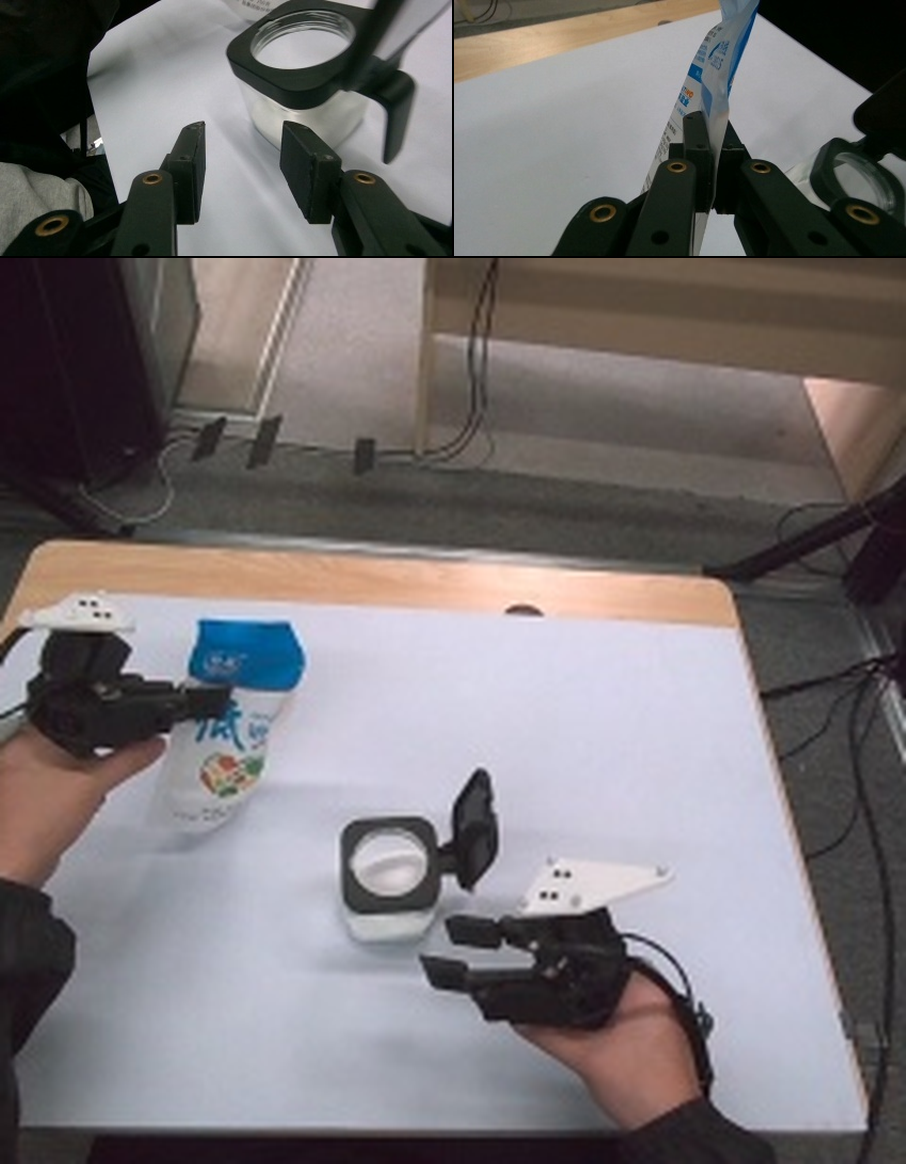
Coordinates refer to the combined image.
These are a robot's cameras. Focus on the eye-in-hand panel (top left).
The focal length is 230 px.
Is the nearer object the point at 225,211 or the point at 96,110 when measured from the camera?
the point at 225,211

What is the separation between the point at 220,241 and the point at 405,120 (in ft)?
0.43

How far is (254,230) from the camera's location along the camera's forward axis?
0.15m

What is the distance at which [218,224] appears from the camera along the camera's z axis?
165 mm

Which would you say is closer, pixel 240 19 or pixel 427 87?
pixel 427 87

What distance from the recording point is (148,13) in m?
0.44

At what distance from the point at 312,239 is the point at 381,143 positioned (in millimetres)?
84

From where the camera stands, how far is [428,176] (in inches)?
5.61

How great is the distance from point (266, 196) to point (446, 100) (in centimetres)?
14.8

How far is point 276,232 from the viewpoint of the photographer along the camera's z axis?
150mm

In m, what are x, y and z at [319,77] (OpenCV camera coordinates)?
(0.044, -0.024, 0.110)

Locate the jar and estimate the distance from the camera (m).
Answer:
[304,106], 0.118 m

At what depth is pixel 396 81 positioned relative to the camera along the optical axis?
0.343ft

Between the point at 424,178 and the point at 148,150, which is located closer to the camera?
the point at 424,178

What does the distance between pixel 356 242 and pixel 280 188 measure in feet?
0.35

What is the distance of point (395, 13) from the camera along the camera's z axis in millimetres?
70

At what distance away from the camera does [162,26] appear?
1.271 feet

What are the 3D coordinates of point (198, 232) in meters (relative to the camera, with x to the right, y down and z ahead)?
(-0.019, 0.075, 0.166)
